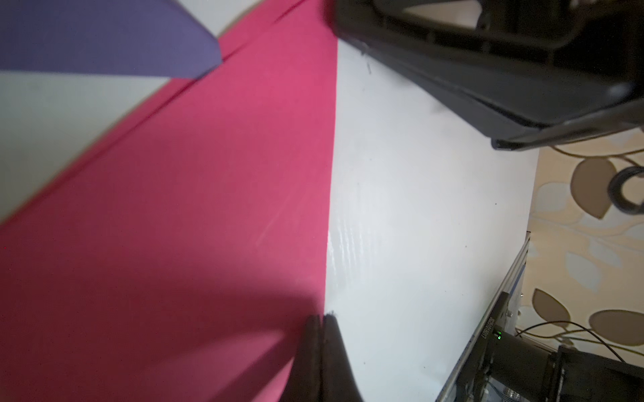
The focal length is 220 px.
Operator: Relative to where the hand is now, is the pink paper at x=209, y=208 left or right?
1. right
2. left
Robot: 2
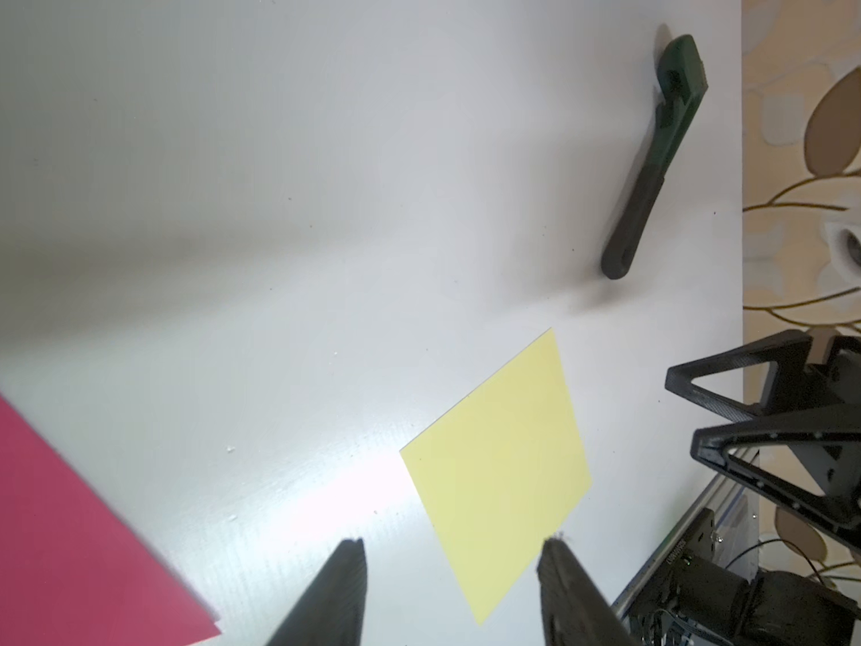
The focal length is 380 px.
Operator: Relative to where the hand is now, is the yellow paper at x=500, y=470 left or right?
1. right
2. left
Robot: 1
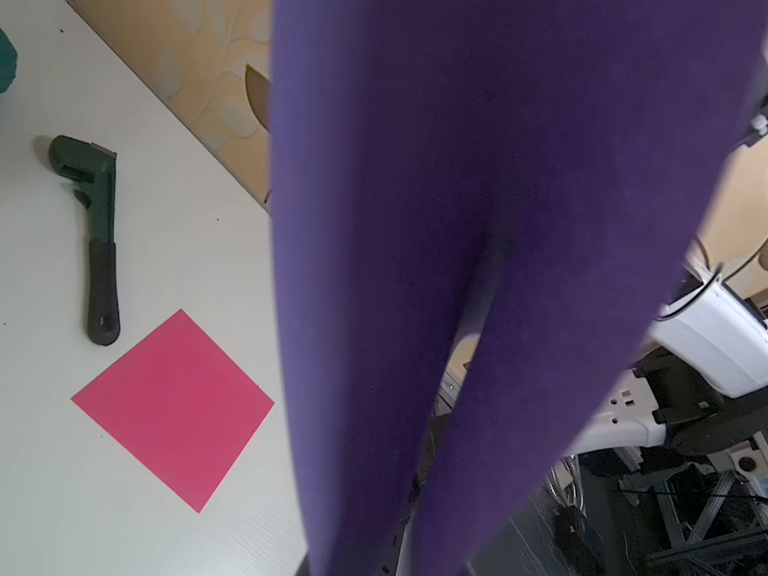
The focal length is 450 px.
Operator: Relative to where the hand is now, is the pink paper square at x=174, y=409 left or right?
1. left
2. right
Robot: 1
